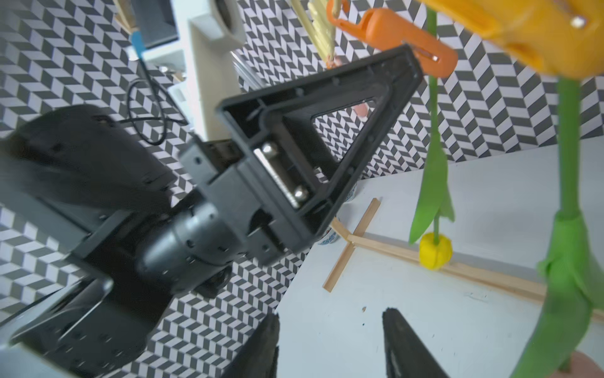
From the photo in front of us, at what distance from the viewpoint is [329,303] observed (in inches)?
19.18

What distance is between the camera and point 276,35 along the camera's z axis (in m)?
0.524

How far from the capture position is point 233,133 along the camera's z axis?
87mm

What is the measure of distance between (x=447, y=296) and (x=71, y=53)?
90.0 centimetres

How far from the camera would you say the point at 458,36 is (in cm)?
33.0

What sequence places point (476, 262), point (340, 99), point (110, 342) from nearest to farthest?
point (340, 99), point (110, 342), point (476, 262)

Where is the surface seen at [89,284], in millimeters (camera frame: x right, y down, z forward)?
(-154, 55, 143)

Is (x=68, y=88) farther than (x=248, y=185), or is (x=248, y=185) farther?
(x=68, y=88)

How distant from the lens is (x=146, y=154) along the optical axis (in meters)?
0.145

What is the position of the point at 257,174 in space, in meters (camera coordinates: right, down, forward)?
(-0.025, -0.009, 0.090)

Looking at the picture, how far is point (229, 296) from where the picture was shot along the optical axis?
646 millimetres

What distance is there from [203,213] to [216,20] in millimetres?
97

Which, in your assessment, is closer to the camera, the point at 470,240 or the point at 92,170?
the point at 92,170

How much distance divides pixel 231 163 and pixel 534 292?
33.1 centimetres

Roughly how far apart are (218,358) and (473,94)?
0.885m

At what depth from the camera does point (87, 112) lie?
12.7 centimetres

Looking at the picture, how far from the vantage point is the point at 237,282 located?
658mm
